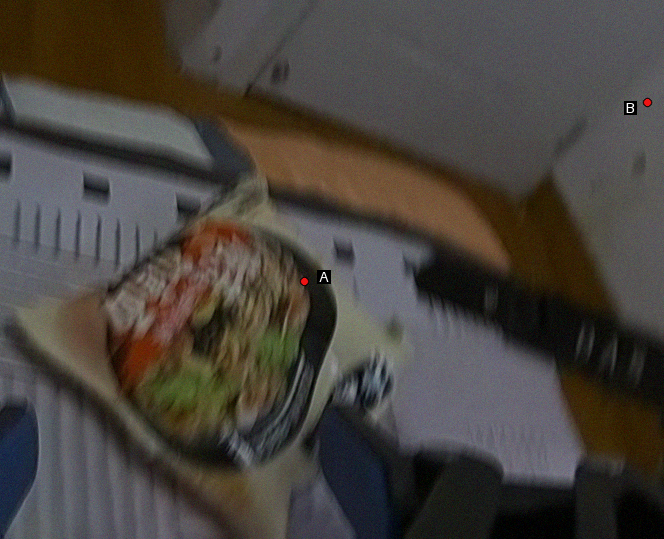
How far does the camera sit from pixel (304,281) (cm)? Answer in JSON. {"answer_cm": 36.4}
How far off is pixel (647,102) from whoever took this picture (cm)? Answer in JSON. {"answer_cm": 165.3}
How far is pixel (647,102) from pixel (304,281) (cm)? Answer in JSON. {"answer_cm": 155.6}
